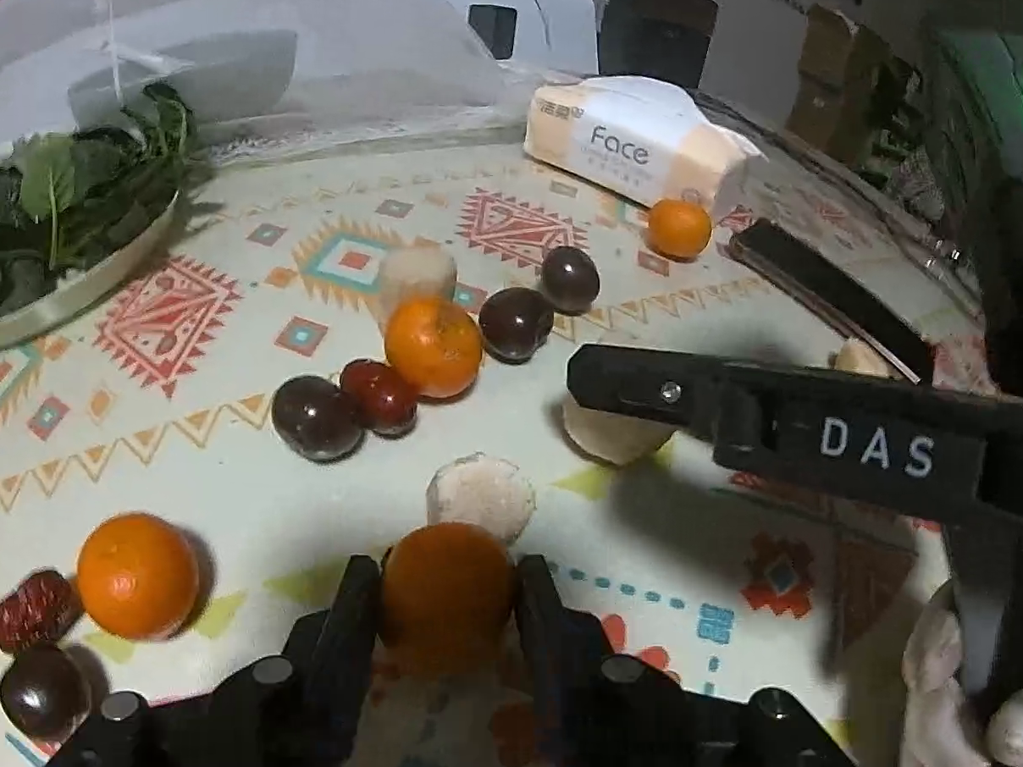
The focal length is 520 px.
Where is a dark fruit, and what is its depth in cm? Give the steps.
Location: (313, 416)
Opposite edges: (276, 392), (357, 446)
Span in pixels = sqrt((357 - 276)^2 + (446 - 392)^2) = 97 px
Physical span: about 3.0 cm
Distance from the camera = focal length * physical span / span in pixels = 520 * 3.0 / 97 = 16.1 cm
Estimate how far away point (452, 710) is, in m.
0.12
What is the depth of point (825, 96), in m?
1.55
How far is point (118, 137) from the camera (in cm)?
20.0
